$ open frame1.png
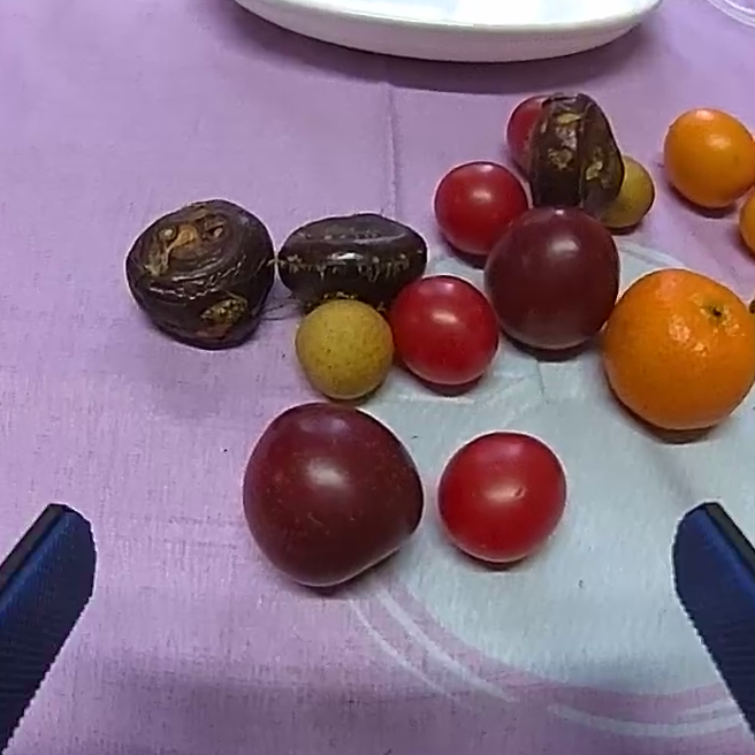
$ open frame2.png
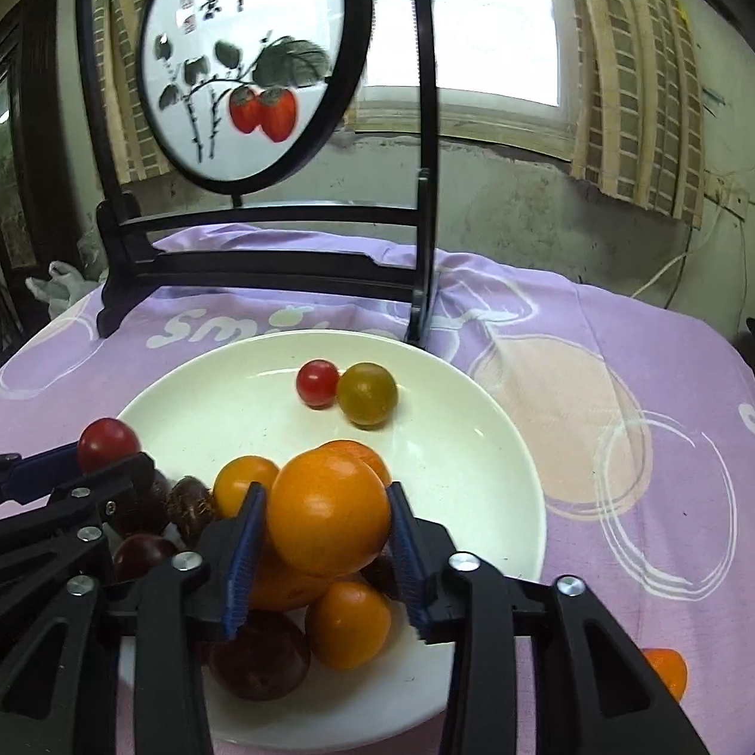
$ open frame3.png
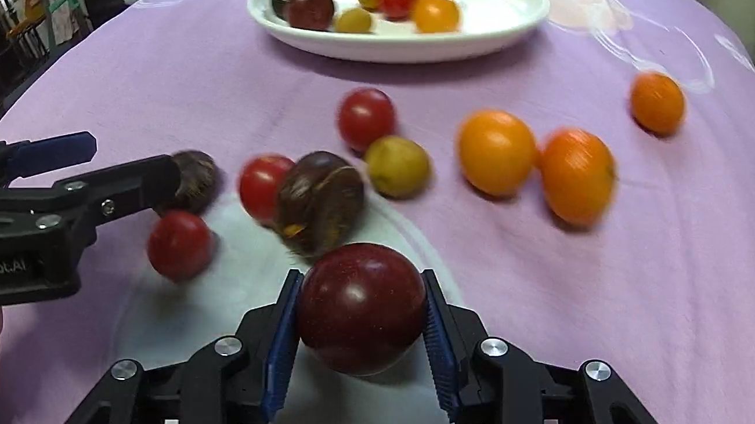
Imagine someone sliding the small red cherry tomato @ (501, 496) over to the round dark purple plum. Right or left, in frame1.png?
left

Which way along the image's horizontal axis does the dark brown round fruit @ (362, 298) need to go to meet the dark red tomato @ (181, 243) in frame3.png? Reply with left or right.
left

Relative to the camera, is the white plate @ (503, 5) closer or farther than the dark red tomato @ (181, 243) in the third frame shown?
farther

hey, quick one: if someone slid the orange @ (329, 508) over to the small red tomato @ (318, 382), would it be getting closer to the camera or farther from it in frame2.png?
farther

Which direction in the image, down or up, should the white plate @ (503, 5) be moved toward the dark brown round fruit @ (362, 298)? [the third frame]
down

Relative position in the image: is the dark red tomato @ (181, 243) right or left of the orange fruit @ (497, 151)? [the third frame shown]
left

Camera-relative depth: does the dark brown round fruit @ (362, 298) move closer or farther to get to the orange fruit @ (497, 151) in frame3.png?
farther

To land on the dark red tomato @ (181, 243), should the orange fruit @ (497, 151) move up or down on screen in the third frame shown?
down

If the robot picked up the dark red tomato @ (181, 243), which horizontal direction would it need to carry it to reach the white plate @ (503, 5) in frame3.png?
right

